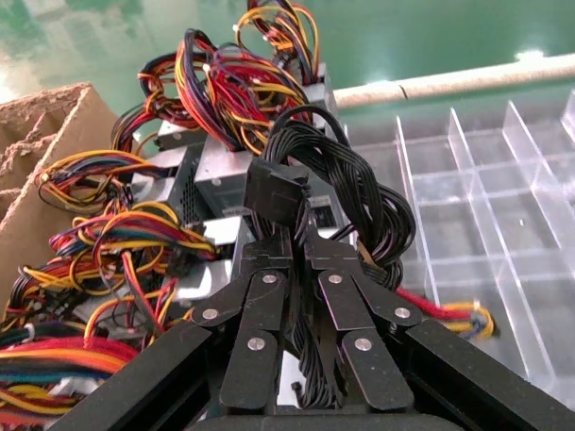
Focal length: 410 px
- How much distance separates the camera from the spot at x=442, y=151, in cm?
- 60.4 centimeters
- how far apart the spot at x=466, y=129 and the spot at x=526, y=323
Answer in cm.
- 32.6 centimeters
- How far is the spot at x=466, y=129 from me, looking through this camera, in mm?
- 621 millimeters
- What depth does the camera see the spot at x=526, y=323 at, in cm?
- 39.1 centimeters
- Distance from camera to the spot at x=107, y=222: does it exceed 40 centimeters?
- nope
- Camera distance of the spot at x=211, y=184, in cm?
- 43.2 centimeters
